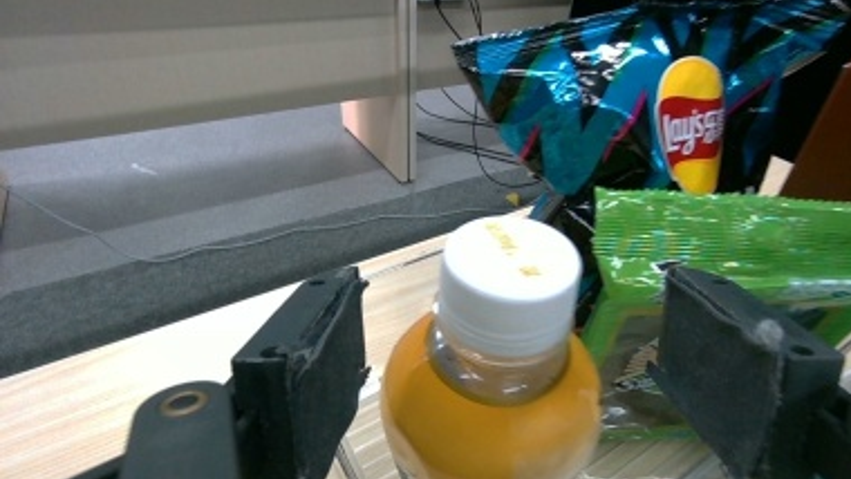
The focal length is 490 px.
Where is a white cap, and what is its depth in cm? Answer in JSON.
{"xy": [505, 301], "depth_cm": 9.5}
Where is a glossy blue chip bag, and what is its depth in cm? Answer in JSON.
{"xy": [628, 92], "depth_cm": 17.8}
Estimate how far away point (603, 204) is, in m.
0.16
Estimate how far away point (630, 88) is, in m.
0.18
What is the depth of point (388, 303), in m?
0.34
